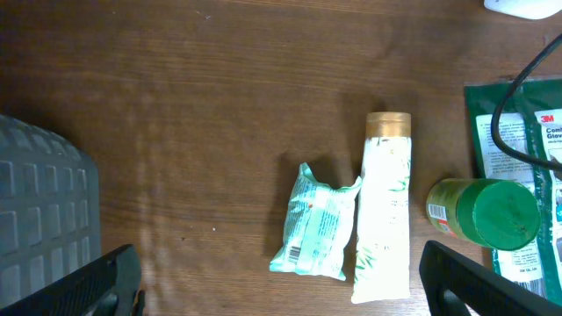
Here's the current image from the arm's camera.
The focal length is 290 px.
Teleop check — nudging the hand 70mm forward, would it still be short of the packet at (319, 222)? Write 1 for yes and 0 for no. 1
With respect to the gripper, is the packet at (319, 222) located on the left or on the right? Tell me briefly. From what I can see, right.
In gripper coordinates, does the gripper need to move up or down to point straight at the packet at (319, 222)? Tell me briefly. The gripper should go down.
